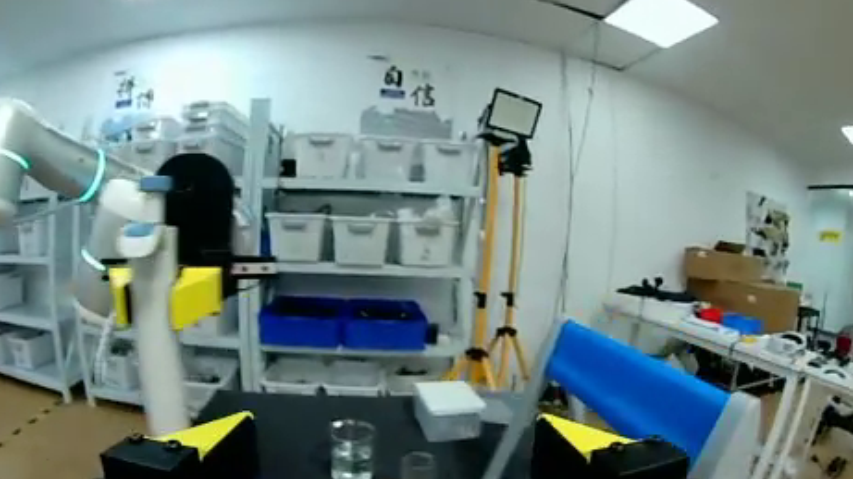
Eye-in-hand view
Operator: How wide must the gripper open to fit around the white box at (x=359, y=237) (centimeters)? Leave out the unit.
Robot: 25.6
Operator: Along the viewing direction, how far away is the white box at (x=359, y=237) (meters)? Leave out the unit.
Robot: 1.838
